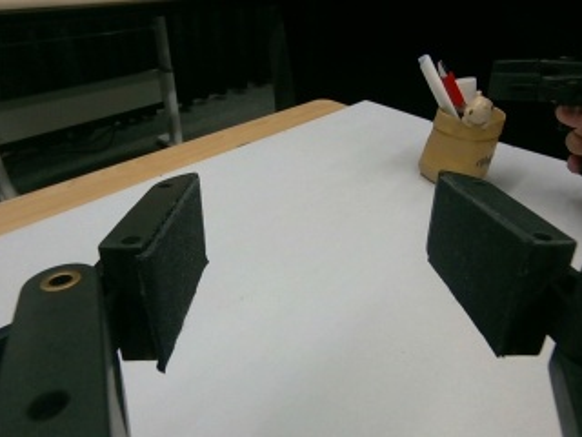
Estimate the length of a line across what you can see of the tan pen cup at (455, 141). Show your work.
True size ~ 6.8 cm
Edge pixels: (431, 133), (491, 154)
Size in pixels = sqrt((491 - 431)**2 + (154 - 133)**2) = 64 px
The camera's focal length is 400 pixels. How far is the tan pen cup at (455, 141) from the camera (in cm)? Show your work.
Distance = focal length * true size / size in pixels = 400 * 6.8 / 64 = 42.5 cm
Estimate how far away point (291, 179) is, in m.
0.460
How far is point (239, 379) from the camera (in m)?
0.249
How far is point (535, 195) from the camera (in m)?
0.438
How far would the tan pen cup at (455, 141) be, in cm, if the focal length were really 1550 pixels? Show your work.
Distance = focal length * true size / size in pixels = 1550 * 6.8 / 64 = 164.7 cm
